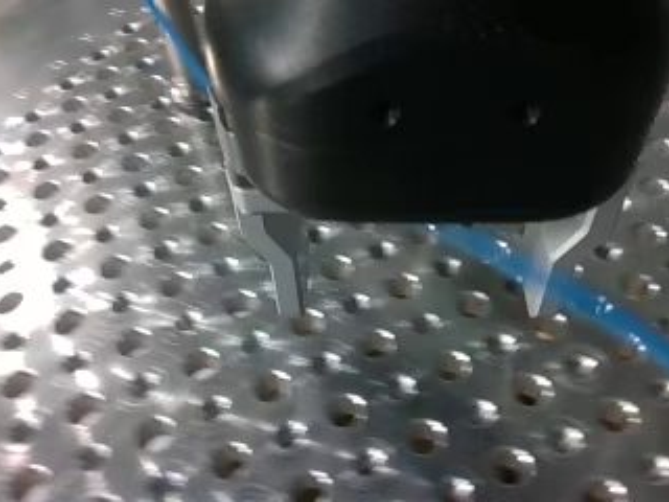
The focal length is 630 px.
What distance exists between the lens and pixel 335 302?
173mm

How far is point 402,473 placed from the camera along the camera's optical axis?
0.462 feet

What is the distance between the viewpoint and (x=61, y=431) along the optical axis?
0.155 metres

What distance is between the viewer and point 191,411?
156 mm

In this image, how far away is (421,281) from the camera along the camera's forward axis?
17.5 cm

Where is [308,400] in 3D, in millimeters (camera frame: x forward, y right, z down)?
(155, -6, 37)

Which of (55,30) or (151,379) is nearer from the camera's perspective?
(151,379)

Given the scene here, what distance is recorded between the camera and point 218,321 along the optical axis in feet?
0.566

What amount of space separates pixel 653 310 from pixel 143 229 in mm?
147

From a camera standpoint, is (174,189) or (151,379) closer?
(151,379)

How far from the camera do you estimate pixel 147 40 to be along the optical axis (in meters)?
0.264

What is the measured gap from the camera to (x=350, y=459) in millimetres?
144

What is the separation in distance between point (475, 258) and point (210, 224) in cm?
8.0

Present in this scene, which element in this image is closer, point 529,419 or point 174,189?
point 529,419

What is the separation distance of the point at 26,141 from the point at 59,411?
0.365 feet

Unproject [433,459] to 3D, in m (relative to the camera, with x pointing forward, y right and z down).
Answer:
(0.142, 0.023, 0.047)

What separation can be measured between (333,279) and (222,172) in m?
0.059

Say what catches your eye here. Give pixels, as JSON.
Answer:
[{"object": "blue cable", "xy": [651, 346]}]
